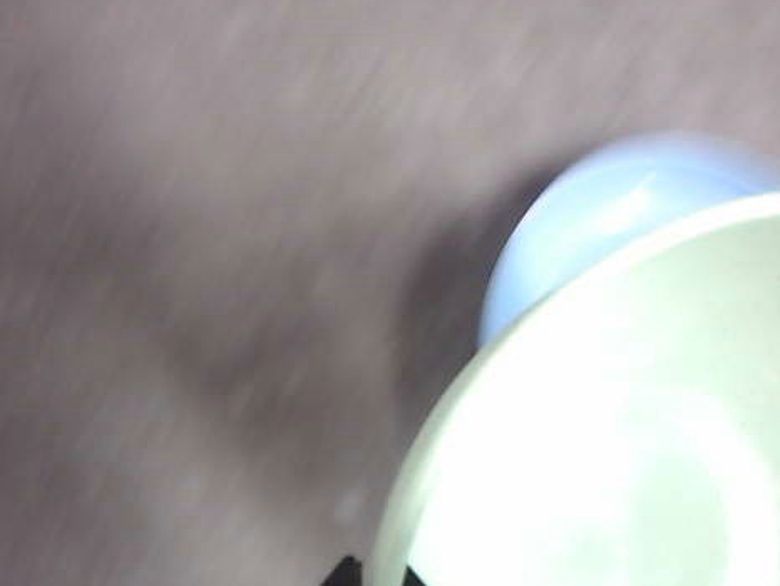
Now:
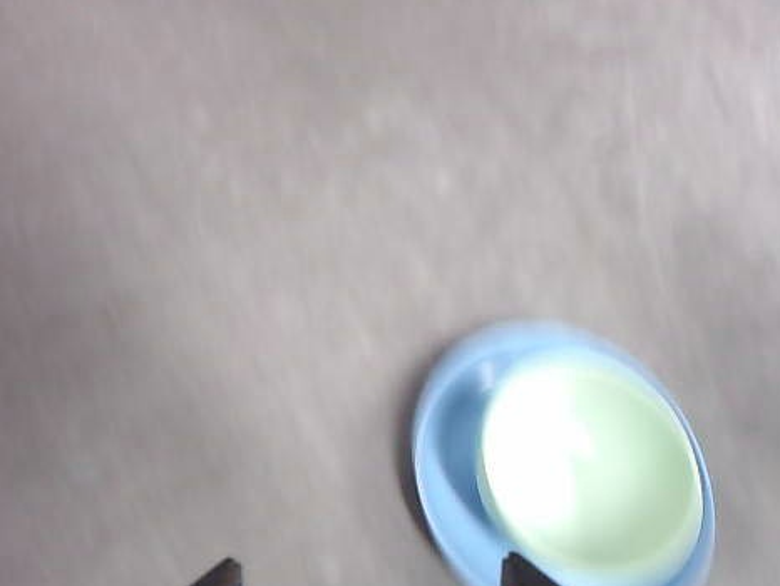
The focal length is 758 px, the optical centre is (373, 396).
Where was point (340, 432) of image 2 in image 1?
[378, 304]
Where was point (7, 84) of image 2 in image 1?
out of view
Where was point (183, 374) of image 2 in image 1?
[147, 201]
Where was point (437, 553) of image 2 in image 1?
hidden
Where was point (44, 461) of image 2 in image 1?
out of view
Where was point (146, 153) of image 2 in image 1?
out of view
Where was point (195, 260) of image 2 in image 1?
[174, 31]
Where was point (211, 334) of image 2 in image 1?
[193, 144]
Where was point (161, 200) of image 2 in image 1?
out of view
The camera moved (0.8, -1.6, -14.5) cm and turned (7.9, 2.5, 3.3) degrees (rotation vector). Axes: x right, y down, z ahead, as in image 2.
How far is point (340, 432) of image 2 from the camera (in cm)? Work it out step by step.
Same point in image 1: (378, 304)
Lens distortion: small
With the camera's turn undone = (378, 304) rotated by (-7.9, -2.5, -3.3) degrees = (343, 410)
Disparity in y = 410 - 432 = -22 px
Pixels from centre = 410 - 396 = 14 px
Depth = (focal length * move down - pixels from centre * move ahead) / disparity = (758 * (-1.6) - 14 * (-14.5)) / (-22) = (-1212.8 - (-203)) / (-22) = -1009.8 / (-22) = 45.9 cm
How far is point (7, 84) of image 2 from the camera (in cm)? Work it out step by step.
Same point in image 1: out of view, so can't triangulate
Estimated depth: about 49.0 cm
